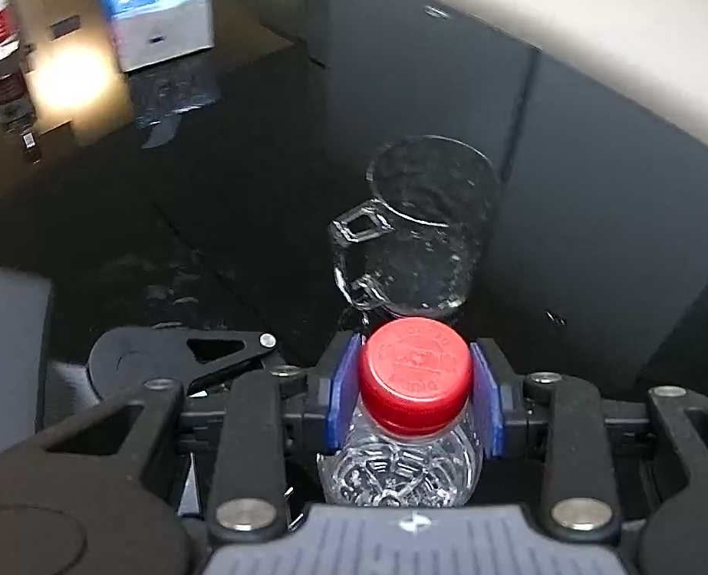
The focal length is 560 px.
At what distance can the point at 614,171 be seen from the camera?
1.624 feet

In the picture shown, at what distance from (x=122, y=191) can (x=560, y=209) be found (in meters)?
0.378

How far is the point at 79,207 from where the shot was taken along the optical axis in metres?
0.450

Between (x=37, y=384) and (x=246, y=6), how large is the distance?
655 mm

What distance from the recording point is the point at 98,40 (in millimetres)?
620

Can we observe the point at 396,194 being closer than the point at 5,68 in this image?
Yes

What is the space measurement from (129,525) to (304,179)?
17.18 inches

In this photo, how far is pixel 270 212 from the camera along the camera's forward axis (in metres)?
0.453

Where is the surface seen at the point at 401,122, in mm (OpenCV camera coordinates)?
(44, -157, 528)

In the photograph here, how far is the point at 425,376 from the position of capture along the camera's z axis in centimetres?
14.0

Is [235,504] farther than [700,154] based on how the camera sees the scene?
No

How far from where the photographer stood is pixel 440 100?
0.552m

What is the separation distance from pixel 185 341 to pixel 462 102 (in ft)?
1.367

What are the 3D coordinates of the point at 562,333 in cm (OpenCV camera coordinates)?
(14.7, 3.5, 38.9)

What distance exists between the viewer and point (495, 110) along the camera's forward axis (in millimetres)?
545

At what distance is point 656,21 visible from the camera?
2.571ft

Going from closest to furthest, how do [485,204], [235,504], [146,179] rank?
[235,504] → [485,204] → [146,179]

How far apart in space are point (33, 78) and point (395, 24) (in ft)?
1.486

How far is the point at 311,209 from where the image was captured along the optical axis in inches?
17.94

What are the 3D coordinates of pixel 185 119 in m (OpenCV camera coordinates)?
(-0.168, -0.159, 0.524)

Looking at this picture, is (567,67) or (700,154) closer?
(700,154)

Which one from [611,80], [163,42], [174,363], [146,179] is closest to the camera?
[174,363]

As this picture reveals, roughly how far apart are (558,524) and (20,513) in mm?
64
